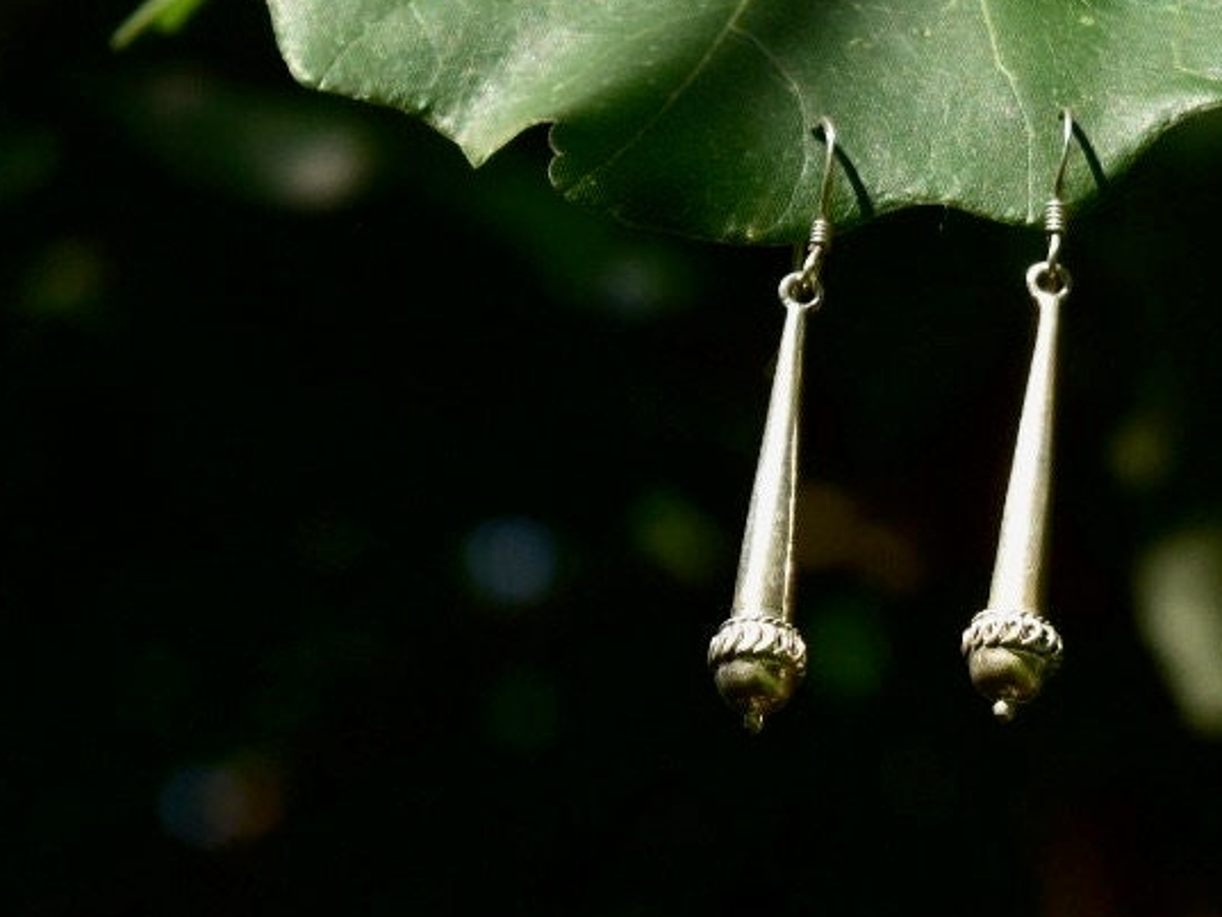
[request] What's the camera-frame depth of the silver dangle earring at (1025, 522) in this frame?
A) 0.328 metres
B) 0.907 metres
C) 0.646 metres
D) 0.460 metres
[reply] A) 0.328 metres
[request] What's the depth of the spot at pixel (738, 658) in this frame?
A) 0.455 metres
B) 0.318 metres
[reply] B) 0.318 metres
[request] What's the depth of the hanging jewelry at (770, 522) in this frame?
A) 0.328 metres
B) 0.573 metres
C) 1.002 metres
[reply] A) 0.328 metres
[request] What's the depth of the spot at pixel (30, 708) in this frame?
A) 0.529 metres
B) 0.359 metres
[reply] A) 0.529 metres
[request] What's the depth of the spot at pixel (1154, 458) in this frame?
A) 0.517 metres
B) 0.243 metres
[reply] A) 0.517 metres
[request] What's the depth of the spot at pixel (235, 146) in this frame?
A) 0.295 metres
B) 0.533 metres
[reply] B) 0.533 metres
